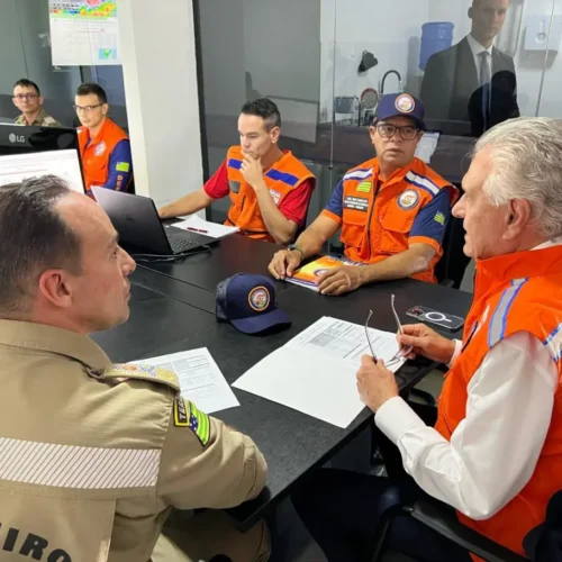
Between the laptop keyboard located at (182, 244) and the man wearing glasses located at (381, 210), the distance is 2 ft.
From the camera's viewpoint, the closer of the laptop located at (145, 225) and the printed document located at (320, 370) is the printed document.
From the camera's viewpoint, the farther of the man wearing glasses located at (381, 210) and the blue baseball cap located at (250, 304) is the man wearing glasses.
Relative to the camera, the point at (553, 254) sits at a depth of 5 ft.
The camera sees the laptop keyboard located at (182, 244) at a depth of 9 ft.
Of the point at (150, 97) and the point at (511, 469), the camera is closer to the point at (511, 469).
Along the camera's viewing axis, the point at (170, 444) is 5 ft out.
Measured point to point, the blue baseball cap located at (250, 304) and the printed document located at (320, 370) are 1 ft apart.
